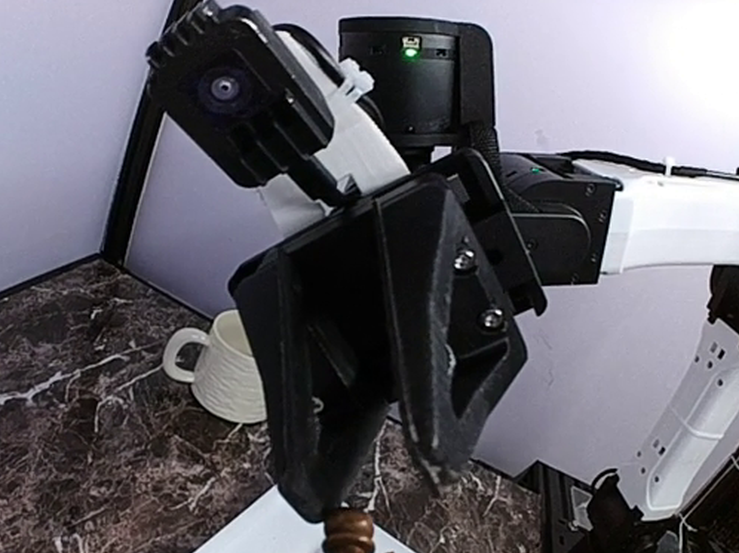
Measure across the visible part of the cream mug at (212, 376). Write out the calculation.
True size ≈ 9.9 cm
Opposite edges: (197, 330), (227, 420)
Size in the image = √((227 - 197)² + (420 - 330)²) = 95 px
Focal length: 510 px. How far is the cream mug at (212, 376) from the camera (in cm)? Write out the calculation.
Depth = focal length · true size / size in the image = 510 · 9.9 / 95 = 53.1 cm
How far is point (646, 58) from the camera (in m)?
0.47
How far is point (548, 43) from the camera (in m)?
0.51
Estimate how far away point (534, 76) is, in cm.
52.6
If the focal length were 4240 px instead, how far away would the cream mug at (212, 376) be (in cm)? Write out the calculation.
Depth = focal length · true size / size in the image = 4240 · 9.9 / 95 = 441.9 cm
